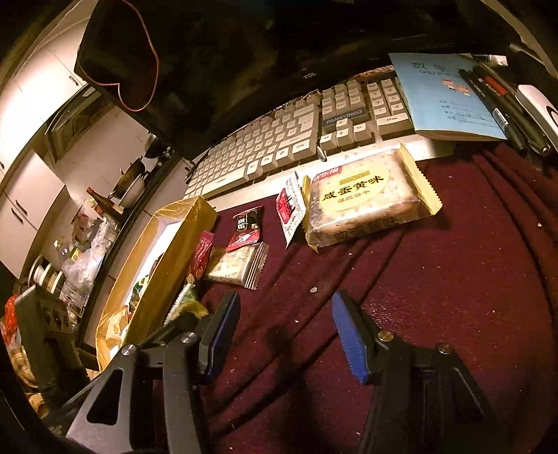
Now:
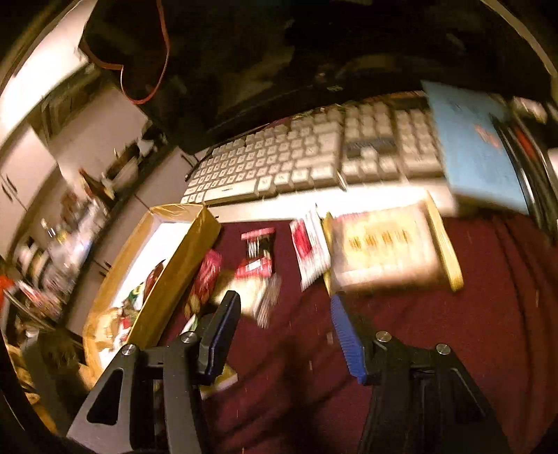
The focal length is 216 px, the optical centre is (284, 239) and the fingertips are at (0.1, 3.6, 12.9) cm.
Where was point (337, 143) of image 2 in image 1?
[314, 120]
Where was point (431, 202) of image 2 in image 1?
[404, 150]
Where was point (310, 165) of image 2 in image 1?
[291, 144]
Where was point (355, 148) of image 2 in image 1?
[331, 122]
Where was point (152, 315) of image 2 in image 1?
[153, 300]
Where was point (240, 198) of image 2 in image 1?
[233, 185]
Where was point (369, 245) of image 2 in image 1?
[343, 194]
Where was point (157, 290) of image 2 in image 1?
[158, 276]
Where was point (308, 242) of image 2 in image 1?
[289, 206]
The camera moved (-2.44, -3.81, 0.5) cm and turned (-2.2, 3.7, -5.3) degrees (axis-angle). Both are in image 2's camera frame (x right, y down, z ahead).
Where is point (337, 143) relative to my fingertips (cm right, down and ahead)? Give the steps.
Match in image 1: (314, 120)
Lens distortion: too large to triangulate
Estimated depth ≈ 22.1 cm
Right of the camera ≈ 6.0 cm
Down from the camera ≈ -10.9 cm
From the fingertips = (right, down, depth) − fingertips = (6.0, -10.9, 22.1) − (0.1, 3.6, 12.9) = (5.9, -14.5, 9.2) cm
Between the fingers? no
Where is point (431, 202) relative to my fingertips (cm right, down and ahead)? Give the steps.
Match in image 1: (404, 150)
Lens distortion: too large to triangulate
Estimated depth ≈ 14.0 cm
Right of the camera ≈ 11.7 cm
Down from the camera ≈ -2.9 cm
From the fingertips = (right, down, depth) − fingertips = (11.7, -2.9, 14.0) − (0.1, 3.6, 12.9) = (11.6, -6.5, 1.1) cm
Between the fingers? no
